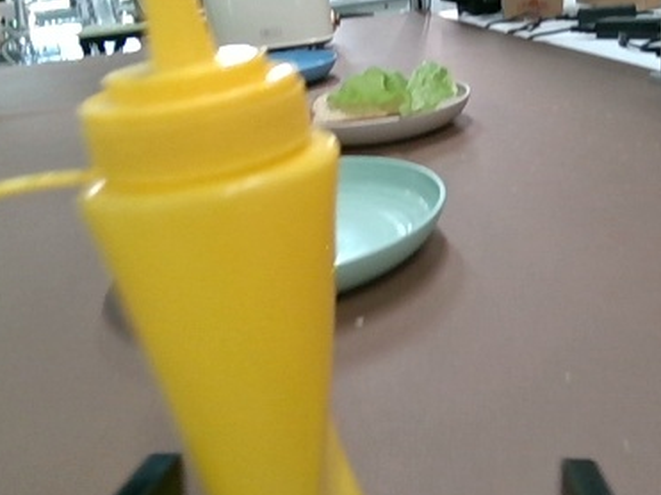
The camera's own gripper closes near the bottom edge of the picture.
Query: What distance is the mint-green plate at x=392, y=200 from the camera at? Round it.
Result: 0.45 m
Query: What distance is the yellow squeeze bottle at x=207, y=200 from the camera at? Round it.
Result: 0.10 m
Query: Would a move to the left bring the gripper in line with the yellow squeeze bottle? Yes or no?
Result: yes
